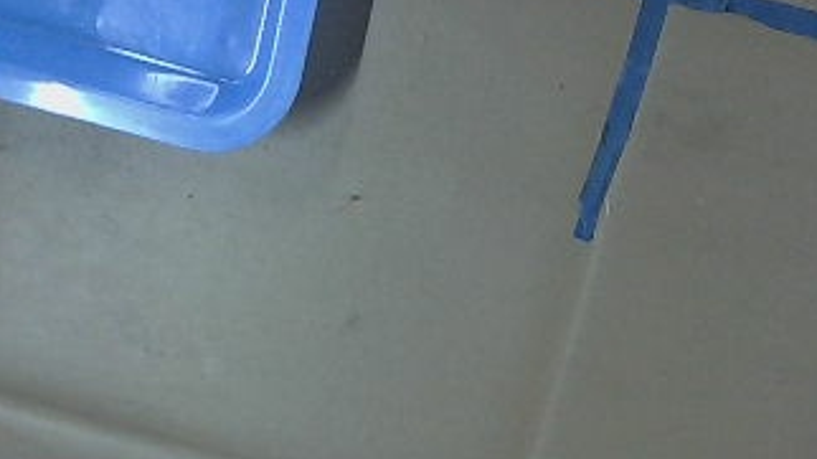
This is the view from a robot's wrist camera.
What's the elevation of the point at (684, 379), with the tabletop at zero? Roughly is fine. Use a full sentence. The point at (684, 379) is 0 mm above the tabletop.
